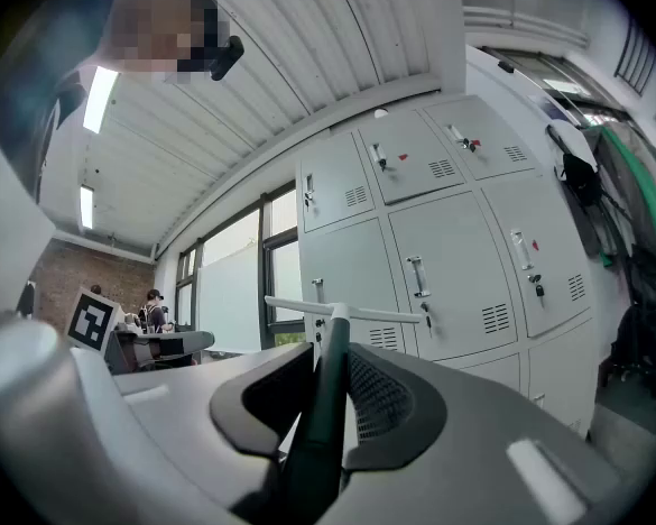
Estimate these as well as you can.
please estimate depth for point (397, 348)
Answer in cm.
36.6 centimeters.
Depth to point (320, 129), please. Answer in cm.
132.3 centimeters.
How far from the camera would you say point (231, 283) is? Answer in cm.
190.2 centimeters.
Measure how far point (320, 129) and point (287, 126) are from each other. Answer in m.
0.377 meters.
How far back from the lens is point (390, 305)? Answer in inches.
15.9 inches.
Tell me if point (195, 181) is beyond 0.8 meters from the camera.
Yes.
